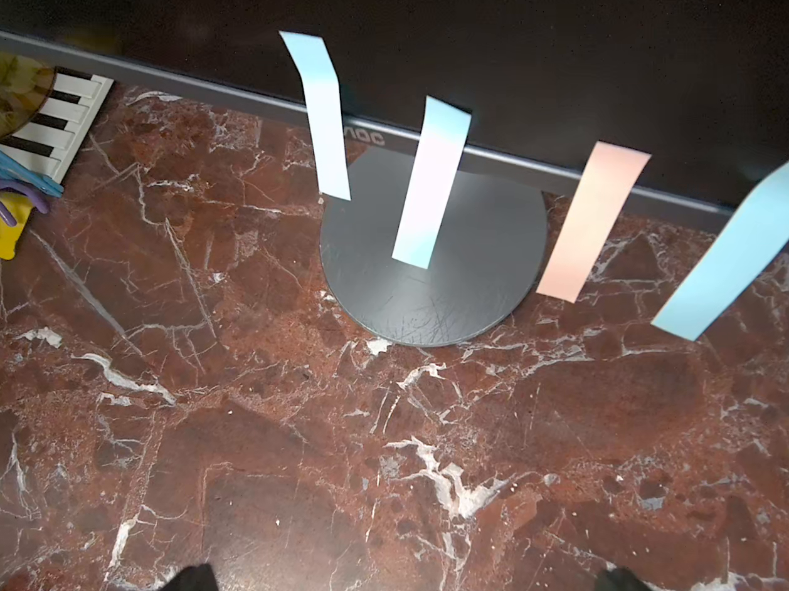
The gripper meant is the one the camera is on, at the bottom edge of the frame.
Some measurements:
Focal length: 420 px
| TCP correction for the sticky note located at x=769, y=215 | Right by 12.7 cm, up by 5.9 cm |
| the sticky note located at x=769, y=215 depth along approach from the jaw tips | 8.9 cm |
